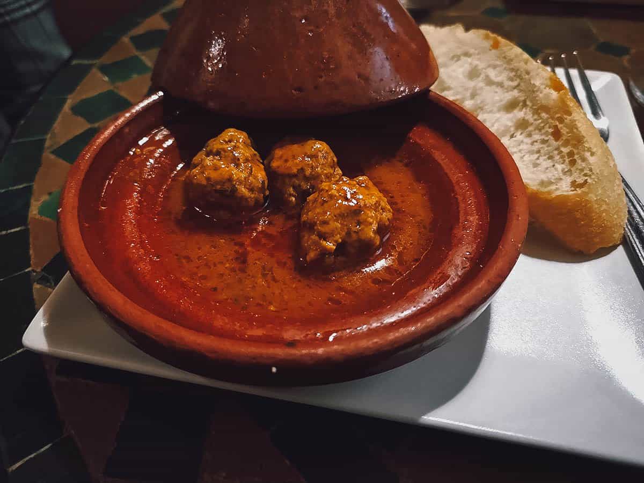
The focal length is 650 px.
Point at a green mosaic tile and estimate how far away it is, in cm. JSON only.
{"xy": [100, 106], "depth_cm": 42.4}
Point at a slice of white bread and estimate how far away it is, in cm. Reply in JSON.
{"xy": [536, 133], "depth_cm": 36.0}
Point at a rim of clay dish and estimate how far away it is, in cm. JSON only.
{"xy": [277, 350], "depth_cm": 23.0}
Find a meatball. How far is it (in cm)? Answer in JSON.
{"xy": [344, 219], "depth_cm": 27.1}
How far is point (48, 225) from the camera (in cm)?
34.3
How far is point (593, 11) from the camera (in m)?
0.580
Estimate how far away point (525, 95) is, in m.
0.373
